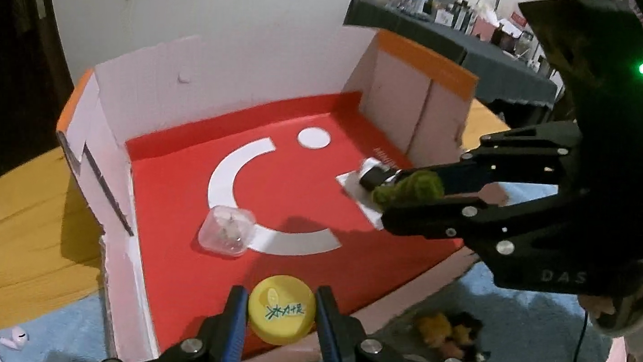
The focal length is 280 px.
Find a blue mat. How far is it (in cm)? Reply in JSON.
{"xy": [67, 344], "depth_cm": 13.6}
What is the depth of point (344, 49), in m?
0.235
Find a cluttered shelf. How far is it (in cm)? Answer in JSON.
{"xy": [440, 17], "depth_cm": 84.7}
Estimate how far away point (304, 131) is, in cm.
27.3
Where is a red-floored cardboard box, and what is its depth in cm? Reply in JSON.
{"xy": [171, 163], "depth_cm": 23.9}
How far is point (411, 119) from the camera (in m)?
0.242
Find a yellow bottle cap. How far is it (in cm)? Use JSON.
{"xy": [282, 310], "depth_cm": 11.0}
